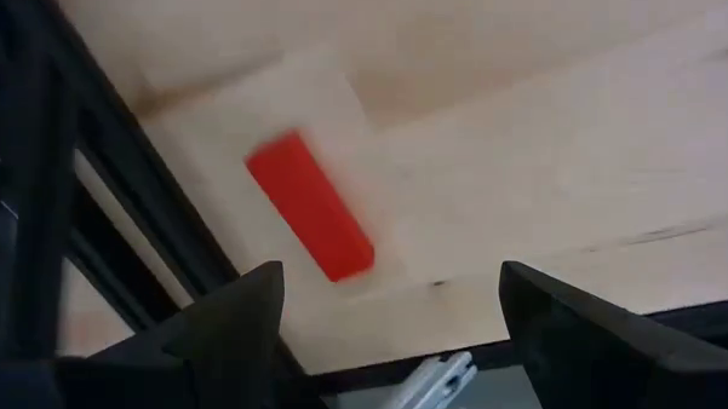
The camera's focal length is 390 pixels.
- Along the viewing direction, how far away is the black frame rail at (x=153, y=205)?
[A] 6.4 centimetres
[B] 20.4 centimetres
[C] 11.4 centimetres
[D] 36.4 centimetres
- B
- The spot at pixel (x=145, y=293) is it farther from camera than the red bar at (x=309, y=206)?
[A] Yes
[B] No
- A
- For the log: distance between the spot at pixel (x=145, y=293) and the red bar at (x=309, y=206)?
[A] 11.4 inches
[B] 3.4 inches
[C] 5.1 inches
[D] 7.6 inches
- C
